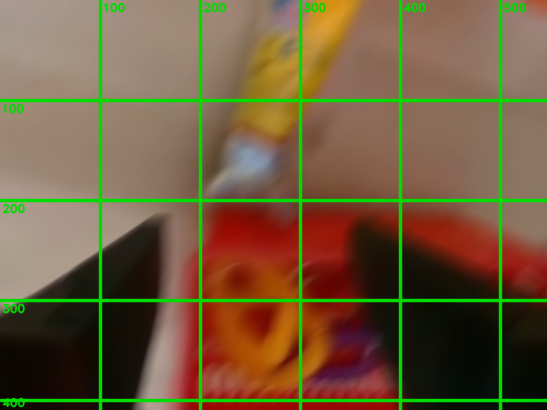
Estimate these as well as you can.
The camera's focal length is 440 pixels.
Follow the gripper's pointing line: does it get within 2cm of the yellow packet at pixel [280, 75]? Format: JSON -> {"answer": false}
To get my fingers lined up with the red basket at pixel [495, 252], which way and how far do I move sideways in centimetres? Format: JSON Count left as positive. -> {"left_cm": -9.1}
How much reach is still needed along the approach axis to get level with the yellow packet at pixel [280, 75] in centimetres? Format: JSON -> {"answer_cm": 5.9}
